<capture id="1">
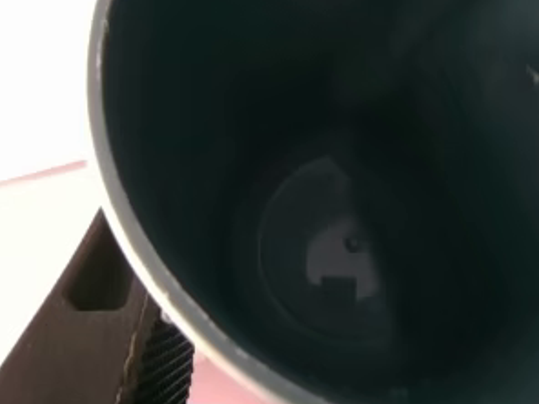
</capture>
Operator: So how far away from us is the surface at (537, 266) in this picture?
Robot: 10.6 centimeters
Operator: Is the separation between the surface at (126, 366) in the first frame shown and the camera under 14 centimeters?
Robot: yes
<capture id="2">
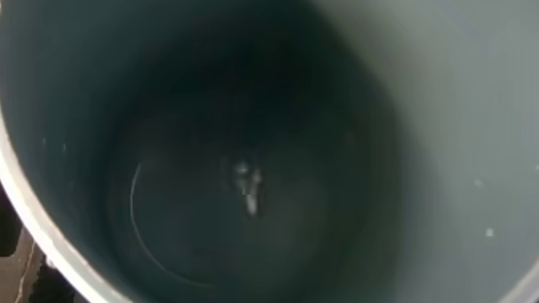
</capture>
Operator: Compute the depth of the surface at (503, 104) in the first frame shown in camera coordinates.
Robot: 10.6 centimeters
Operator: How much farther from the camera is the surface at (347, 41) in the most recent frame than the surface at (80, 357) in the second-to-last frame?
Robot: 2.9 centimeters
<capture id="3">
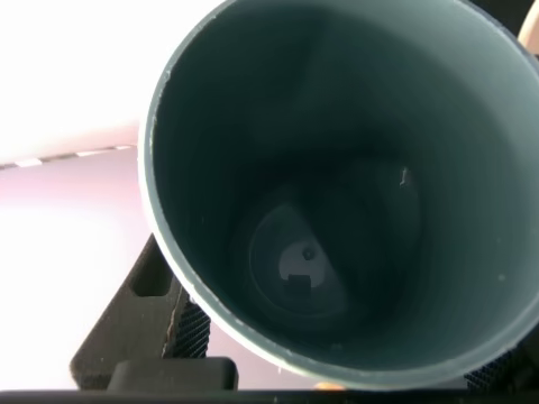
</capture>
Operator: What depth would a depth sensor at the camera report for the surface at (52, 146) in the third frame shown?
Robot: 49.3 centimeters
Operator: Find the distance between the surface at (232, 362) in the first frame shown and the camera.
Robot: 5.0 centimeters
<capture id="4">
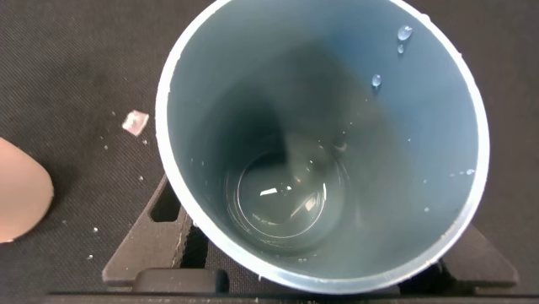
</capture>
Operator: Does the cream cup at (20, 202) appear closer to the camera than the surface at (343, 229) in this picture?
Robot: no
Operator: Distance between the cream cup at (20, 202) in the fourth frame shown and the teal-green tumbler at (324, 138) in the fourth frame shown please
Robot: 17.2 centimeters
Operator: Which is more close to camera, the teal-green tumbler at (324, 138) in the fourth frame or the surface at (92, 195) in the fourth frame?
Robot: the teal-green tumbler at (324, 138) in the fourth frame
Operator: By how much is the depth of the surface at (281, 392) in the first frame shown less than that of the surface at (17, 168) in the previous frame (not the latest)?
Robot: 44.9 centimeters
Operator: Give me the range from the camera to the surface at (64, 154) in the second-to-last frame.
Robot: 51.1 centimeters
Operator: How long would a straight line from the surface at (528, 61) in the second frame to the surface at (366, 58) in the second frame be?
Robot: 3.6 centimeters
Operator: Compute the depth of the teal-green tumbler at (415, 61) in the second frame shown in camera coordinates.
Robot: 9.7 centimeters
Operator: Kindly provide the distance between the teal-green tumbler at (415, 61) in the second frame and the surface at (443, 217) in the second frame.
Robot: 2.8 centimeters
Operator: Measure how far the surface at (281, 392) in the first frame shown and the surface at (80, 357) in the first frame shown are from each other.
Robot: 3.9 centimeters
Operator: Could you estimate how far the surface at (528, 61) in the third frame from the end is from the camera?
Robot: 7.6 centimeters
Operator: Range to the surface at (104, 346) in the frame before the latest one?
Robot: 7.2 centimeters
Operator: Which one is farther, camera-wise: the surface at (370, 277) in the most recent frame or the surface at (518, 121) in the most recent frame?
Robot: the surface at (518, 121) in the most recent frame
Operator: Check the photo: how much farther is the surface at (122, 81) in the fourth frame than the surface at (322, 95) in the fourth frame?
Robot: 9.5 centimeters
